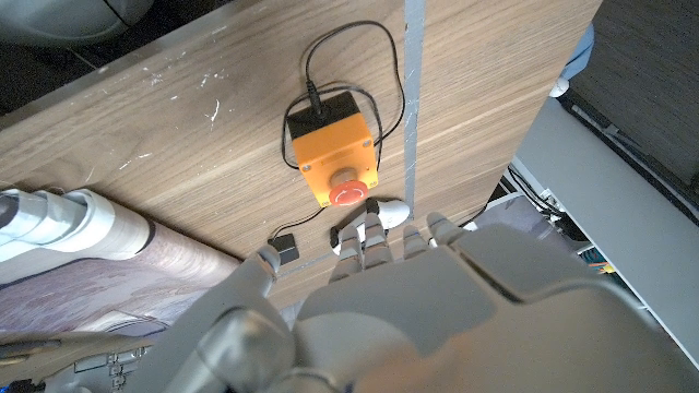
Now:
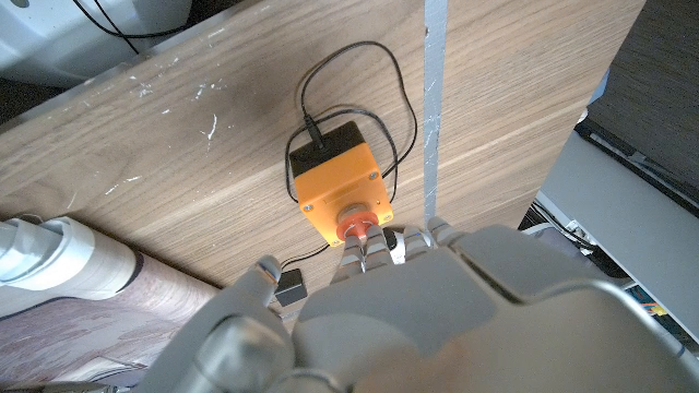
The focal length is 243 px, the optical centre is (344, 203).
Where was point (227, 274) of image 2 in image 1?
[227, 238]
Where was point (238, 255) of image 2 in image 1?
[237, 222]
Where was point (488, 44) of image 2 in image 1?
[462, 37]
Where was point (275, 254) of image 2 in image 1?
[271, 223]
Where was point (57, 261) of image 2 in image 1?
[86, 228]
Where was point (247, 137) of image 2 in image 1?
[246, 118]
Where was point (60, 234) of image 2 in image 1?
[83, 204]
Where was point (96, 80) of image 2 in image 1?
[110, 68]
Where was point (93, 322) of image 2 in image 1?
[109, 280]
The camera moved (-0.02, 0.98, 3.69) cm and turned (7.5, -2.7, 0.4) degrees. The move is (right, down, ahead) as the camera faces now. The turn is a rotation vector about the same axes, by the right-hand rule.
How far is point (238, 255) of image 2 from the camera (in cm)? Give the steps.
Same point in image 1: (237, 222)
Lens distortion: small
Corrected for the turn = (237, 222) rotated by (-7.5, 2.7, -0.4) degrees = (249, 255)
Shift in x = 249 - 238 = 11 px
Pixels from centre = 249 - 344 = -95 px
Depth = (focal length * move right - pixels from centre * move ahead) / shift = (243 * (-0.02) - (-95) * 3.69) / 11 = (-4.86 - (-350.55)) / 11 = 345.69 / 11 = 31.4 cm
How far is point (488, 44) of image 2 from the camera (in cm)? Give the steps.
Same point in image 1: (462, 37)
Lens distortion: small, but non-square pixels can throw off triangulation
Estimated depth ~ 21.1 cm
